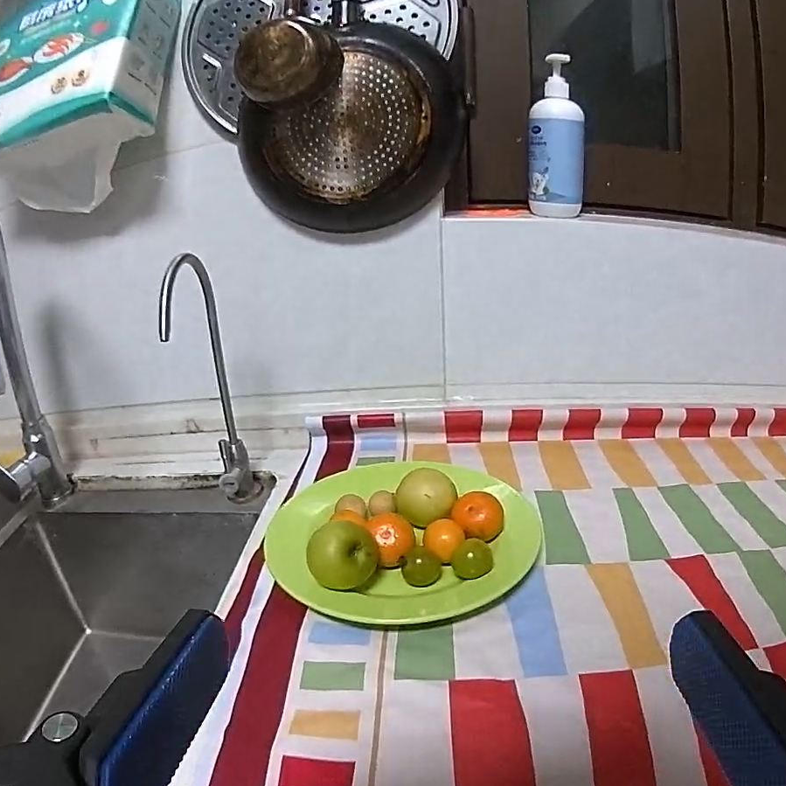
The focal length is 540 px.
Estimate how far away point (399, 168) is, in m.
0.453
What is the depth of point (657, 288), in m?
0.554
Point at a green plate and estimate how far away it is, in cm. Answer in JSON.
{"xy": [390, 602], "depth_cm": 35.6}
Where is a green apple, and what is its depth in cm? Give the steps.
Location: (341, 555)
Opposite edges: (306, 554), (378, 554)
Apparent size = 378 - 306 = 72 px
True size ~ 5.0 cm
Depth = focal length * true size / apparent size = 540 * 5.0 / 72 = 37.5 cm
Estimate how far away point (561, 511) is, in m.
0.477
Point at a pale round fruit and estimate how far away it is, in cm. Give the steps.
Location: (423, 492)
Opposite edges: (401, 482), (448, 511)
Apparent size = sqrt((448 - 401)**2 + (511 - 482)**2) = 55 px
True size ~ 4.5 cm
Depth = focal length * true size / apparent size = 540 * 4.5 / 55 = 44.2 cm
